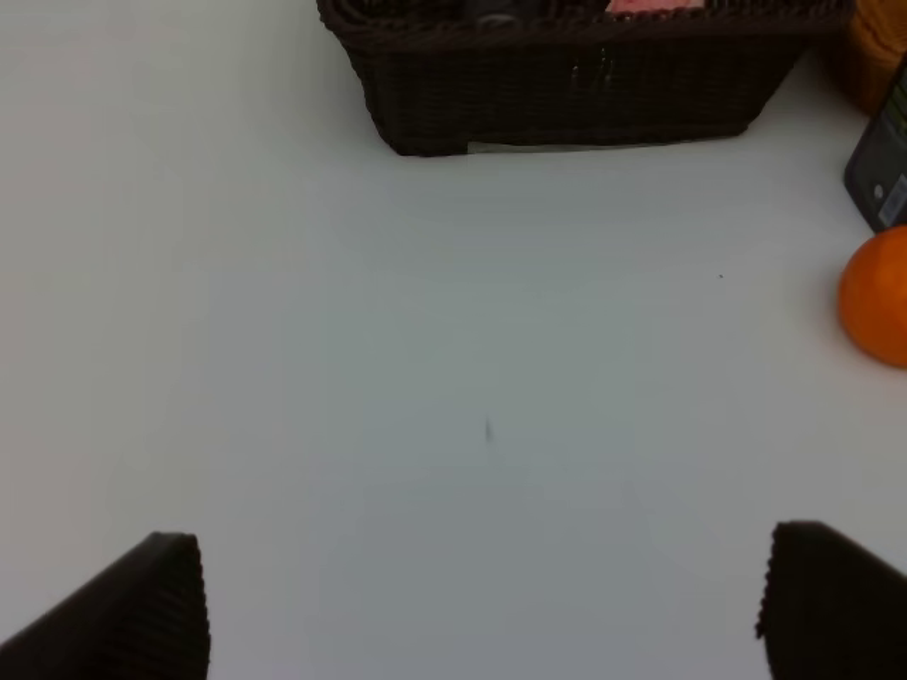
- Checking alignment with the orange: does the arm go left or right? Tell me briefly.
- The orange lies to the gripper's right.
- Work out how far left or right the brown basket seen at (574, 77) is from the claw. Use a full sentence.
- The side-to-side move that centers the gripper on the brown basket seen at (574, 77) is 6.4 centimetres right.
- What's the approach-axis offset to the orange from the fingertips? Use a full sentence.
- The approach depth from the fingertips to the orange is about 32.1 centimetres.
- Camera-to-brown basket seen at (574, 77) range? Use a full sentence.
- The brown basket seen at (574, 77) has a depth from the camera of 49.3 centimetres.
